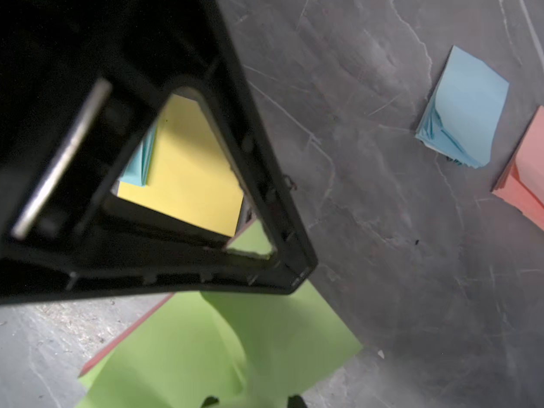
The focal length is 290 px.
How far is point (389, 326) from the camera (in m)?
0.20
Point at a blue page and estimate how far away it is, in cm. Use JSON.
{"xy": [458, 123], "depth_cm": 19.7}
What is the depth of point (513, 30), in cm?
21.7
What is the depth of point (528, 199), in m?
0.21
